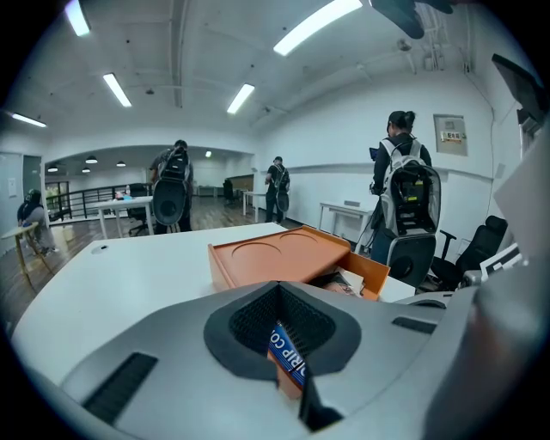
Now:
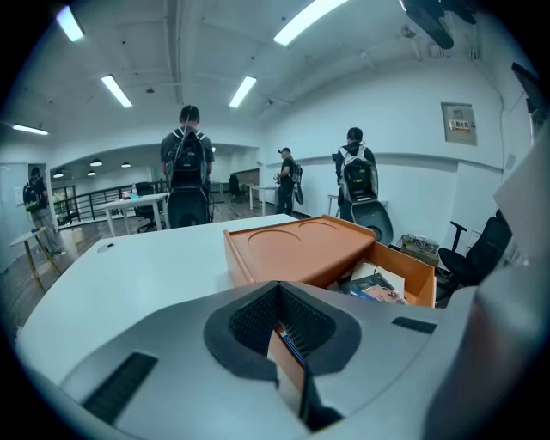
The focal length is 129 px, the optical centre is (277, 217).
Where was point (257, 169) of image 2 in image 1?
[252, 175]
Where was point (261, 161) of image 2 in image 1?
[256, 168]
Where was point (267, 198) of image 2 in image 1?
[260, 205]
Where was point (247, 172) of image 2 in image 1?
[242, 177]
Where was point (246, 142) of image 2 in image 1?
[241, 148]
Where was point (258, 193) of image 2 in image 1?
[251, 199]
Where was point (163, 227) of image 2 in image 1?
[154, 229]
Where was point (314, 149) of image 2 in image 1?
[306, 159]
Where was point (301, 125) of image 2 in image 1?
[296, 133]
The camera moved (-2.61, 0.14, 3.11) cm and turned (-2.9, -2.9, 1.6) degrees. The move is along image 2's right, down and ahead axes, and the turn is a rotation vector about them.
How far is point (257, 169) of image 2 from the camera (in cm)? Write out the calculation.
Same point in image 1: (252, 175)
Lens distortion: small
Without the rotation = (252, 175) rotated by (2.9, 2.9, -1.6) degrees = (257, 169)
Shift in x = 257 - 257 = 0 px, too small to triangulate
Depth ≈ 479.0 cm
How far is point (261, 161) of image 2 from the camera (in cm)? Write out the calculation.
Same point in image 1: (256, 168)
Lens distortion: small
Without the rotation = (256, 168) rotated by (2.9, 2.9, -1.6) degrees = (261, 161)
Shift in x = 261 - 261 = 0 px, too small to triangulate
Depth ≈ 455.0 cm
